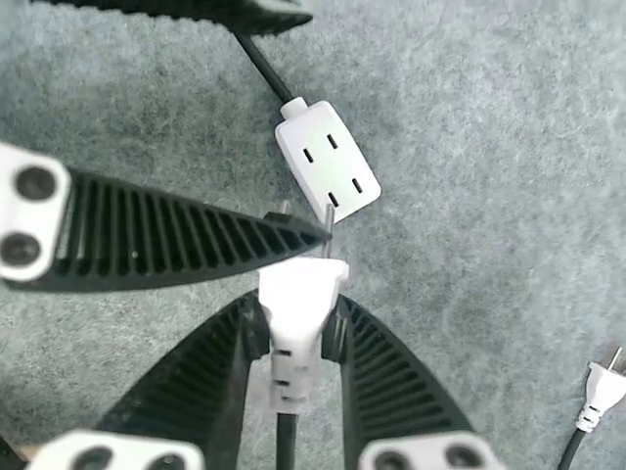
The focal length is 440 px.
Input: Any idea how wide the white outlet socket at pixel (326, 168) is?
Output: 3.1 centimetres
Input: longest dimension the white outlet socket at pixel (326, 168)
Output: 5.9 centimetres
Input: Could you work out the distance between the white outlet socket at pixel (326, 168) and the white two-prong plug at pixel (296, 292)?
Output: 8.8 centimetres
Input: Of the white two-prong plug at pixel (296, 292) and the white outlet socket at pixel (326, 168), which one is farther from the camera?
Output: The white outlet socket
